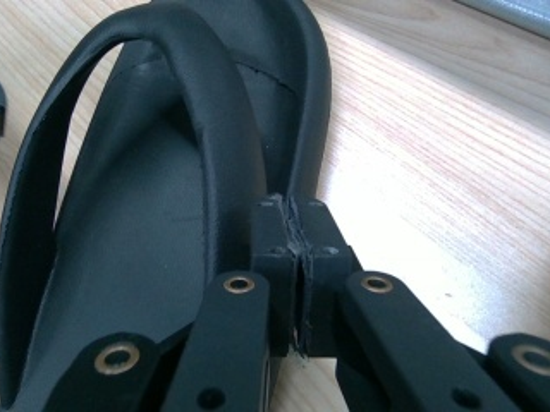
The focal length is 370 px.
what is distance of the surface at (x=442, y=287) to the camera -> 14.0 cm
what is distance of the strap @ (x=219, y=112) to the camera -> 9.6 cm
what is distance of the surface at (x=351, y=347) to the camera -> 7.1 cm
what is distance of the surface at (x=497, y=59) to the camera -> 17.2 cm
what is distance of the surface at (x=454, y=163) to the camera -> 15.7 cm
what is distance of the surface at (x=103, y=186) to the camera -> 17.0 cm
